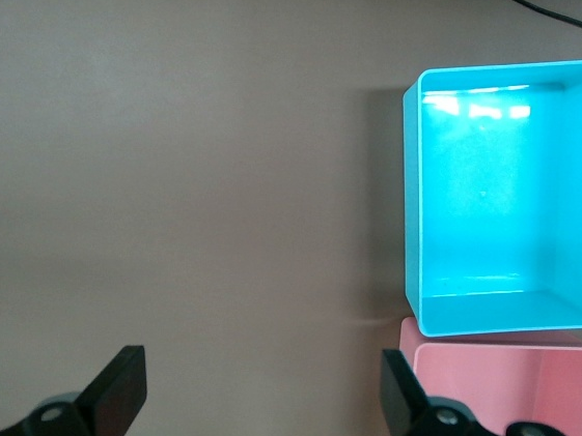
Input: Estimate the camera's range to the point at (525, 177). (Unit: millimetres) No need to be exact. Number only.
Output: 562
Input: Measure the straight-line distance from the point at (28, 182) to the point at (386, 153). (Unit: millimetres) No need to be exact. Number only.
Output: 506
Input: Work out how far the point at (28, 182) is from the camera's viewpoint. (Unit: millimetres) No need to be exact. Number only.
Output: 565
